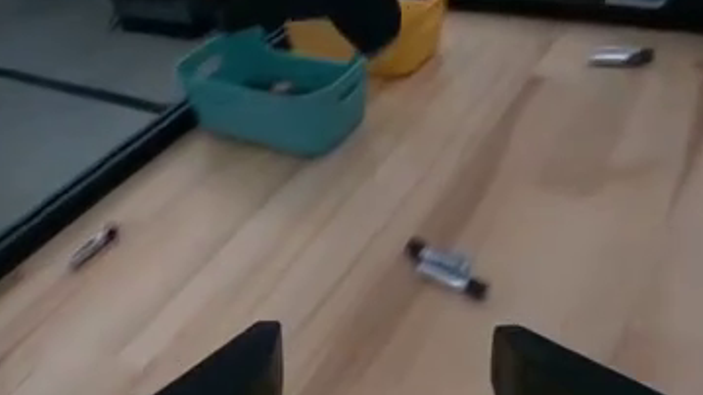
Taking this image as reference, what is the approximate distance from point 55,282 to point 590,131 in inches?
16.05

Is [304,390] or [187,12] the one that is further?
[187,12]

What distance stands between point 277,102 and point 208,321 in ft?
0.58

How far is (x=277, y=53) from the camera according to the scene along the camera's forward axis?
58.5 centimetres

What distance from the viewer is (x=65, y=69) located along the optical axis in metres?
2.79

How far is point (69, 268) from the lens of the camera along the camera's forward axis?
0.44 metres

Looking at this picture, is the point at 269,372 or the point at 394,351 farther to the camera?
the point at 394,351

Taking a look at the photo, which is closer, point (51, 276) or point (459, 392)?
point (459, 392)

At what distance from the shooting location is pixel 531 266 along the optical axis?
38.9cm

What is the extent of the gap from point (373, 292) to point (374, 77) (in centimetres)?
28.0

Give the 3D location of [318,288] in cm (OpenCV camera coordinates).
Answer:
(-2.1, 5.7, 39.5)

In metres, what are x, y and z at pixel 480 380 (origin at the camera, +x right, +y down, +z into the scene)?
(0.067, 0.096, 0.329)

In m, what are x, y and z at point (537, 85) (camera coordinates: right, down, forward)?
(0.160, -0.097, 0.562)

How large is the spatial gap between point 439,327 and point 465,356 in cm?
2.5

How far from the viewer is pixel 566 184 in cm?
44.9

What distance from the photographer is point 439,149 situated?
0.50 m

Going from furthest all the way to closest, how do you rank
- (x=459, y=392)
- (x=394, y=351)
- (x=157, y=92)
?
(x=157, y=92) → (x=394, y=351) → (x=459, y=392)

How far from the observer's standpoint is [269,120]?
49.6cm

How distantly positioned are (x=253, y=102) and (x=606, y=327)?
0.29 meters

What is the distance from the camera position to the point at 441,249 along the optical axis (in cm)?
41.0

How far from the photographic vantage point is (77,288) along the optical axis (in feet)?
1.38

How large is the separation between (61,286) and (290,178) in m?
0.18

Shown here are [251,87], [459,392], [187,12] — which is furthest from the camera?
[187,12]
